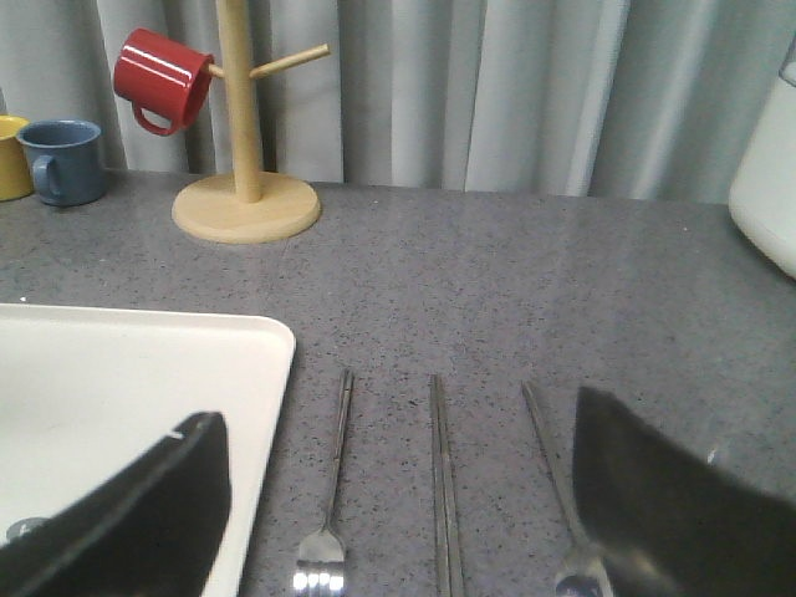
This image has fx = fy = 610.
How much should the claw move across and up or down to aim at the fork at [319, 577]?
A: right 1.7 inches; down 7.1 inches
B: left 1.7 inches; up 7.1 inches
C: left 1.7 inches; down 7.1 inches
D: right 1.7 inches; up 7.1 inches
C
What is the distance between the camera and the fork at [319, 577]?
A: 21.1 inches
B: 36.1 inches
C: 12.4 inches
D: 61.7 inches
C
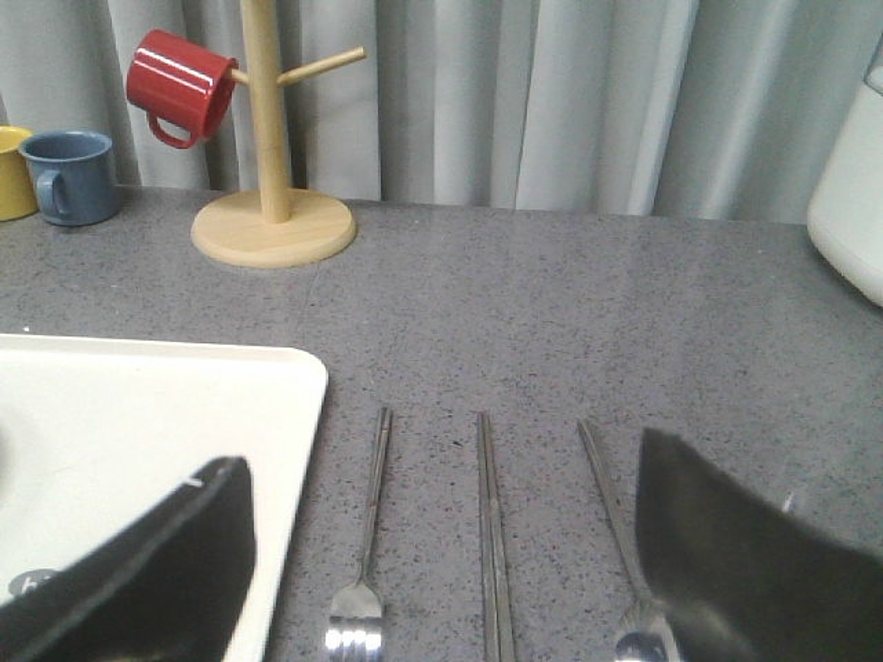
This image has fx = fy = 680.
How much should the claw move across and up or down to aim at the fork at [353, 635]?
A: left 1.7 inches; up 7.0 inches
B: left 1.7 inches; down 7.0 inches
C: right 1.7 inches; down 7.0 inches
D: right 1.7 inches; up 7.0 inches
B
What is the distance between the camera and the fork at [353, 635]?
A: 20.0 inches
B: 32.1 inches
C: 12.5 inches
C
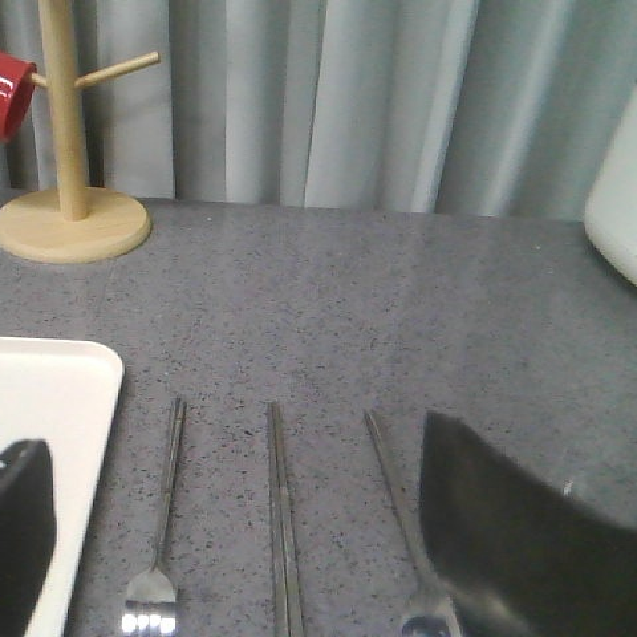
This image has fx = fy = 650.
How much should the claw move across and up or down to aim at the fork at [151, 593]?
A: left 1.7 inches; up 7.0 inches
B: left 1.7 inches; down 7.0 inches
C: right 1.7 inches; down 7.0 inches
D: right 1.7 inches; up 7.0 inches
B
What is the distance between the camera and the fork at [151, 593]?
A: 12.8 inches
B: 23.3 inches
A
